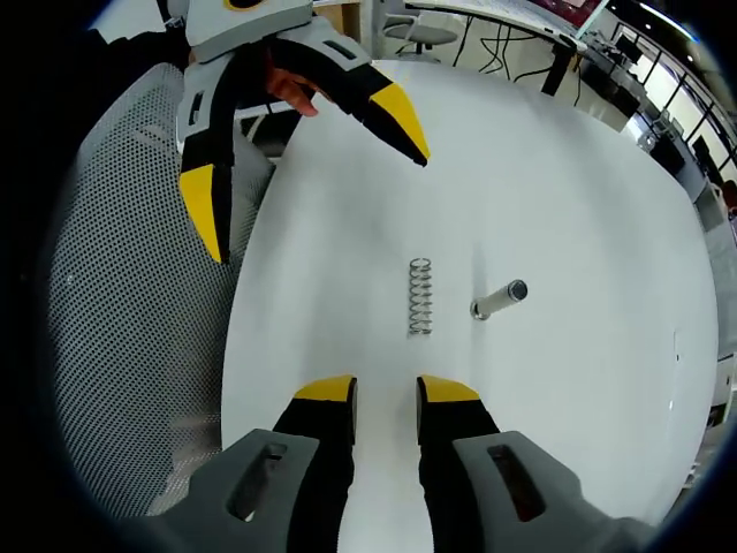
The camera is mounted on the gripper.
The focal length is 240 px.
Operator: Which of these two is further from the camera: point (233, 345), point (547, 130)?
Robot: point (547, 130)
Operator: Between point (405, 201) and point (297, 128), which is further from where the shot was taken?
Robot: point (297, 128)
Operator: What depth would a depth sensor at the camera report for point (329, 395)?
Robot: 3.4 in
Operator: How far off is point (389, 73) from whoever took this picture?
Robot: 11.3 in
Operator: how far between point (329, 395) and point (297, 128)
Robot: 11.0 in
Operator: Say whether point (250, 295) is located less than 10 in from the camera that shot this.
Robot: yes
